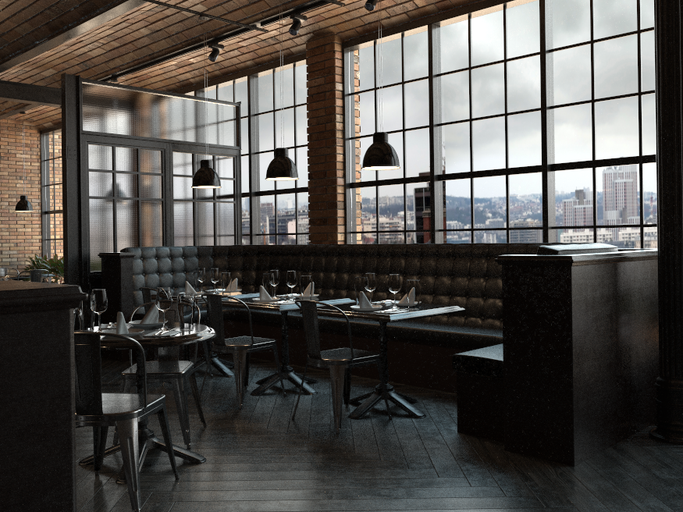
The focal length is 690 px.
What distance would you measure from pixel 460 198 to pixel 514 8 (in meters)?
1.85

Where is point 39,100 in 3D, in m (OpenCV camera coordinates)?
(-4.28, -2.21, 9.69)

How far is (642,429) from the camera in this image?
14.9 feet

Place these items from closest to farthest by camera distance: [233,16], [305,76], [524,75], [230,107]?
[524,75], [233,16], [305,76], [230,107]

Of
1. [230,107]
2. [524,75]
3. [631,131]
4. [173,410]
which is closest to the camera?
[173,410]

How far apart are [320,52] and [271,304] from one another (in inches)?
144

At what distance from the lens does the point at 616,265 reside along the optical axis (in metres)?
4.24

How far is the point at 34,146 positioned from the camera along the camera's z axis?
44.4ft

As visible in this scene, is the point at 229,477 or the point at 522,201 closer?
the point at 229,477

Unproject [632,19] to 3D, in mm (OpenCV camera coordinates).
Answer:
(2386, -1942, 5677)

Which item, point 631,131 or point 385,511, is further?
point 631,131

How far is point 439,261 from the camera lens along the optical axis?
637 centimetres

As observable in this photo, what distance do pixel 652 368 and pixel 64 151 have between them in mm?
6019

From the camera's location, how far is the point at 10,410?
5.50 feet

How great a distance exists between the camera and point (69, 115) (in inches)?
292

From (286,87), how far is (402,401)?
16.2ft

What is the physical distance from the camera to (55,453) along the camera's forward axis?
5.77 feet

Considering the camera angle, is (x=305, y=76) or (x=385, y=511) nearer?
(x=385, y=511)

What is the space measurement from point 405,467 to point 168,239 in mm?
5244

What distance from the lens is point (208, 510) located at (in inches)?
129

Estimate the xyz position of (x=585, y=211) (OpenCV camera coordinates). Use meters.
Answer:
(2.11, -0.39, 6.00)

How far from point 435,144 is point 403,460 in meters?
3.85

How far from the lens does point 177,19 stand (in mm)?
7390
